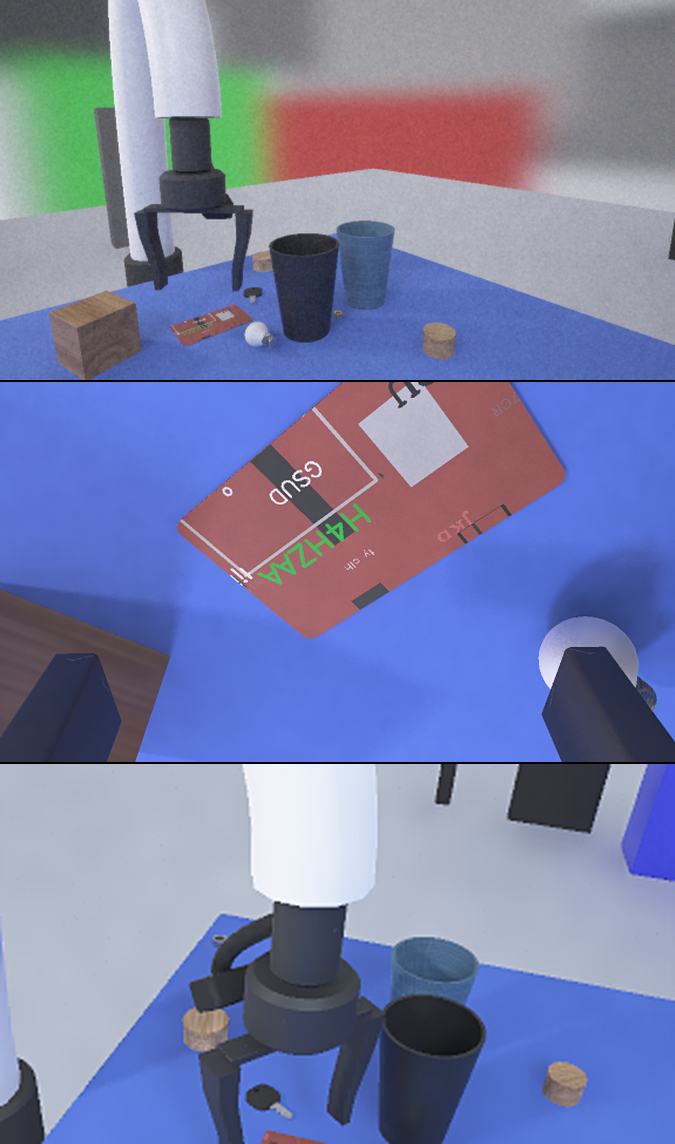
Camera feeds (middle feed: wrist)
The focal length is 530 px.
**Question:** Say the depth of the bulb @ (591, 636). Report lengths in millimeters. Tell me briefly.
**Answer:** It's roughly 143 millimetres from the lens.

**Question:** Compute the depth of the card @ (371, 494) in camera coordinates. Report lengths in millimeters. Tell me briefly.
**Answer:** Somewhere near 133 millimetres.

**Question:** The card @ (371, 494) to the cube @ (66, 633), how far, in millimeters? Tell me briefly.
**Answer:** Estimated: 96 millimetres.

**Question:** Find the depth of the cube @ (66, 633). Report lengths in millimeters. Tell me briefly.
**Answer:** 152 millimetres.

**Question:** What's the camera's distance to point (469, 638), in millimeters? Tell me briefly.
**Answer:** It's about 164 millimetres away.

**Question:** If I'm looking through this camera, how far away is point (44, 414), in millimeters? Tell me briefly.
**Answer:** I'd estimate 120 millimetres.

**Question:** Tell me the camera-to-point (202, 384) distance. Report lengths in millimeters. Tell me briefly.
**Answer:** About 117 millimetres from the camera.

